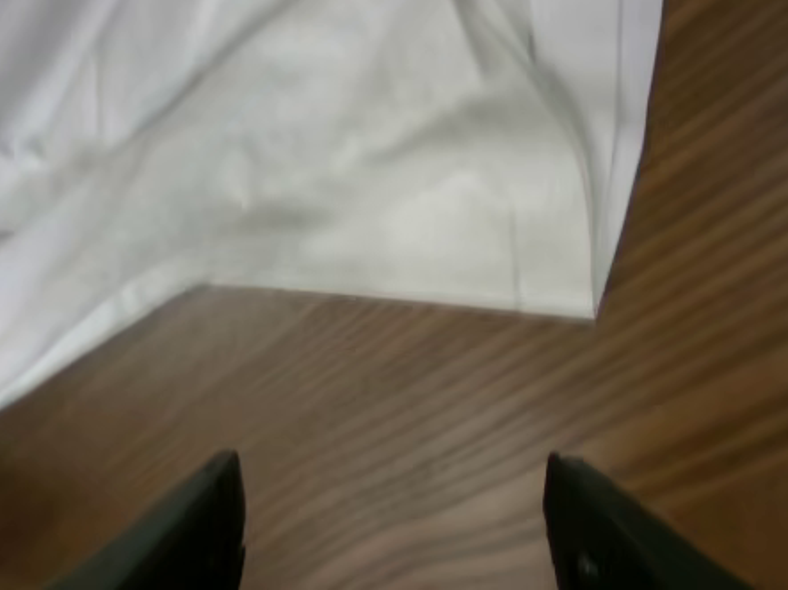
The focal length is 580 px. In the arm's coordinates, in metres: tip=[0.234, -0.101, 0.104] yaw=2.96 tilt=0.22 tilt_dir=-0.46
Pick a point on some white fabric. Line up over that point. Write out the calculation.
White fabric: pixel (150, 121)
Spot straight below the gripper: (480, 252)
Error right in the picture ≈ -0.124 m
Error up in the picture ≈ 0.041 m
Picture right, in the arm's axes = (cos(yaw), sin(yaw)) = (cos(2.96), sin(2.96)) = (-0.984, 0.181)
Picture up, in the arm's axes = (-sin(yaw), cos(yaw)) = (-0.181, -0.984)
Move = error right · picture right + error up · picture up = -0.124 · (-0.984, 0.181) + 0.041 · (-0.181, -0.984) = (0.115, -0.063) m
Target = tip + move = (0.234, -0.101) + (0.115, -0.063) = (0.349, -0.164) m
Length of the move = √(0.115² + (-0.063)²) = 0.131 m
Lined up to begin with (within 0.02 m)? 0.131 ≥ 0.02, so no
